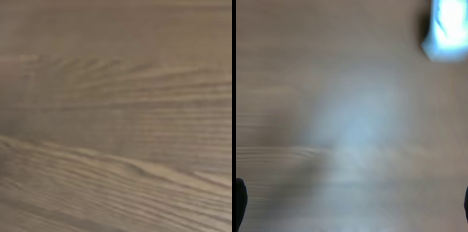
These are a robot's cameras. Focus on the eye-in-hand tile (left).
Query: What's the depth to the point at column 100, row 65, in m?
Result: approx. 0.598 m
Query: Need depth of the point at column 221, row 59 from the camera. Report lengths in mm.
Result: approx. 498 mm
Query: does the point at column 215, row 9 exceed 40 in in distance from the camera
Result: no
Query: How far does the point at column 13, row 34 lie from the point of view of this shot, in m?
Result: approx. 0.733 m
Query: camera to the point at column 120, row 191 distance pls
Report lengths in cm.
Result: approx. 47.9 cm
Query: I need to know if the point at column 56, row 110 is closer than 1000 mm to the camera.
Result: yes
